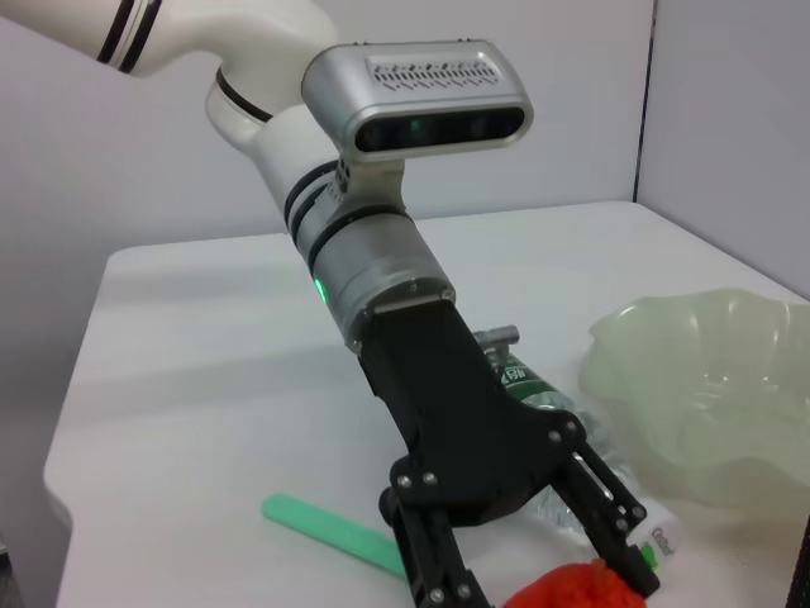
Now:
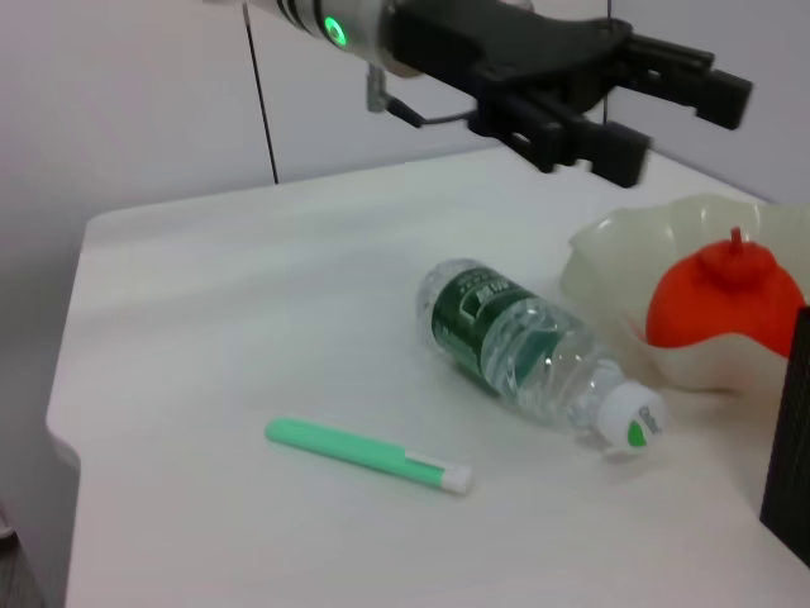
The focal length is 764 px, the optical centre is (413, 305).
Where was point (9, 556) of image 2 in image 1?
[3, 575]
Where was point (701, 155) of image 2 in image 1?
[731, 236]
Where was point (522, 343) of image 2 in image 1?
hidden
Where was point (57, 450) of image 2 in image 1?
[48, 508]
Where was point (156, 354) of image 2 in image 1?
[159, 410]
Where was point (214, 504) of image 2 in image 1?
[199, 589]
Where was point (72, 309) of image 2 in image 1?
[81, 353]
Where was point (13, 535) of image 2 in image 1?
[6, 554]
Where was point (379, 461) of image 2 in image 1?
[374, 556]
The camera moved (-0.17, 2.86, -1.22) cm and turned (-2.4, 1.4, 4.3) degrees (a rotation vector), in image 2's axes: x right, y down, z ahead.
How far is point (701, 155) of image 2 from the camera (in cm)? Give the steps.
Same point in image 1: (731, 236)
Lens distortion: small
Corrected for the turn = (731, 236) rotated by (2.4, -1.4, -4.3) degrees = (704, 182)
Shift in y = 182 − 155 = 27 px
Pixels from centre = 182 − 305 = -123 px
Depth = (focal length × move down − pixels from centre × move ahead) ÷ shift = (764 × 2.86 − (-123) × (-1.22)) ÷ 27 = (2185.04 − 150.06) ÷ 27 = 2034.98 ÷ 27 = 75.4 cm
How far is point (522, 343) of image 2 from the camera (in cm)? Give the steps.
Same point in image 1: hidden, so can't triangulate
Depth ≈ 41.1 cm
